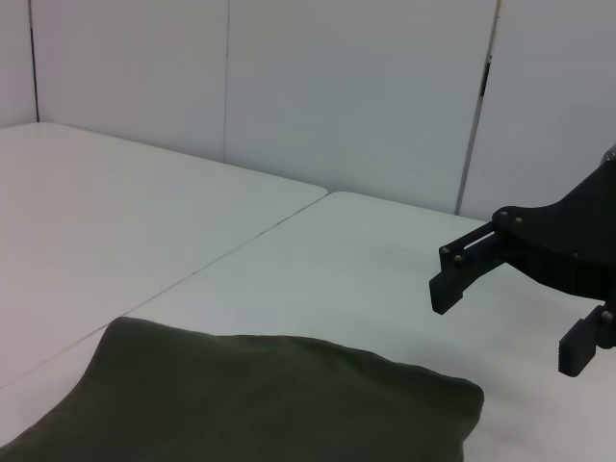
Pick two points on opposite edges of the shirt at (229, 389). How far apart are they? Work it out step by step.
True size ≈ 26.9 cm
Opposite edges: (72, 389), (480, 389)
Size in the image = 480 - 72 = 408 px
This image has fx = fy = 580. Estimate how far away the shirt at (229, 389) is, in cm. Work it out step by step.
Distance from the camera = focal length * true size / size in the image = 580 * 26.9 / 408 = 38.2 cm
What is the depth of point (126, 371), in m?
0.41
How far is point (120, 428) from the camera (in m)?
0.36
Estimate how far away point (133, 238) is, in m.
0.62
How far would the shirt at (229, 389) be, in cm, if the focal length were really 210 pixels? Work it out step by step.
Distance from the camera = focal length * true size / size in the image = 210 * 26.9 / 408 = 13.8 cm
